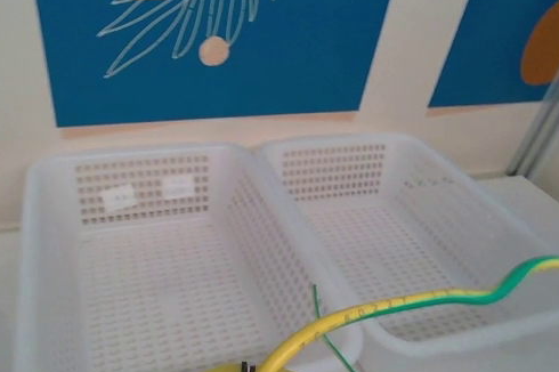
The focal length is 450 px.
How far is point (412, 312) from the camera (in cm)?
52.1
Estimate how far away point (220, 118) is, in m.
0.591
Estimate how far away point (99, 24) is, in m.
0.474
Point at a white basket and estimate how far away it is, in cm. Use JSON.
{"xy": [171, 261], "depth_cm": 54.3}
